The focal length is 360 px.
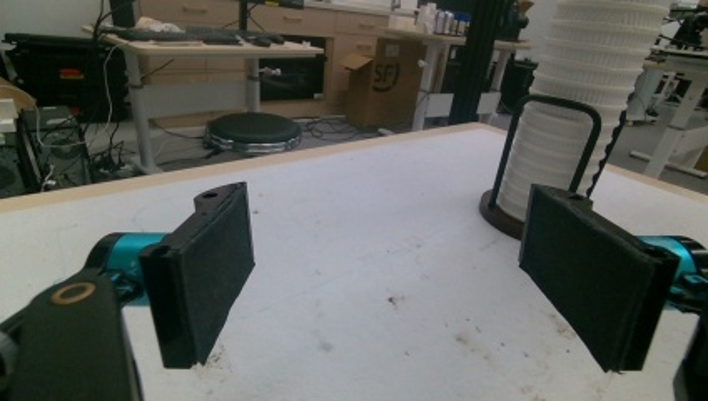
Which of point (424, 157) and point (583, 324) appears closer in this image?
point (583, 324)

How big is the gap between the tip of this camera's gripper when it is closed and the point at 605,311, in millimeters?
59

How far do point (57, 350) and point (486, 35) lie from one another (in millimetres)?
1500

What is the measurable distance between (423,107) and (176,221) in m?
2.14

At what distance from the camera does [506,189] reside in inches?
14.02

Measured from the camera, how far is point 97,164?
1.72m

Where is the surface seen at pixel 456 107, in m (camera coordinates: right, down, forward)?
(0.422, -0.370, 1.471)

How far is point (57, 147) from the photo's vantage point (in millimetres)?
1294

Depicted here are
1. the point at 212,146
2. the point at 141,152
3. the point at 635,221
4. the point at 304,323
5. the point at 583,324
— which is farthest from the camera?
the point at 141,152

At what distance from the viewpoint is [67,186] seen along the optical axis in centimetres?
135.6

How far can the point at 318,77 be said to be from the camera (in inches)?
108.34

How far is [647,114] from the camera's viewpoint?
3.69m

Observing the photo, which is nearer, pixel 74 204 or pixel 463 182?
pixel 74 204

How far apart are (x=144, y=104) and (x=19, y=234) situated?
4.909 ft

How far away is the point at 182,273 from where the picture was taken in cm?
6.6

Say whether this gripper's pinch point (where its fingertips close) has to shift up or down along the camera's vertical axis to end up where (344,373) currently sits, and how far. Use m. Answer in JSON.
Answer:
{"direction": "down", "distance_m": 0.087}

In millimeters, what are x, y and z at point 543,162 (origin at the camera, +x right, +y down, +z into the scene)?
(169, -32, 320)

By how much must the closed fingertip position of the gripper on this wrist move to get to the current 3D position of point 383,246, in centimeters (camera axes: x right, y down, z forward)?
(1.5, 3.3, 19.3)

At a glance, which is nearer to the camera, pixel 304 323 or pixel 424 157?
pixel 304 323

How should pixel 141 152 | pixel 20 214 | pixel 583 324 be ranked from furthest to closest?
1. pixel 141 152
2. pixel 20 214
3. pixel 583 324

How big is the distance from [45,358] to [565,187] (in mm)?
356

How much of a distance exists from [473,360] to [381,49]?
2478 millimetres

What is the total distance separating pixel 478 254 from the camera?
1.019ft

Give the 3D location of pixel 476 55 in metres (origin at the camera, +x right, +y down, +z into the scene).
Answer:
(0.463, -0.535, 1.349)

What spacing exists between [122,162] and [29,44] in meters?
0.93

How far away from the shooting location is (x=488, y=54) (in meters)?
1.36

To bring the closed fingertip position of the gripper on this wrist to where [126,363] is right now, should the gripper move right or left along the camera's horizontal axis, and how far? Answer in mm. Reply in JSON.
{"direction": "left", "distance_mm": 40}
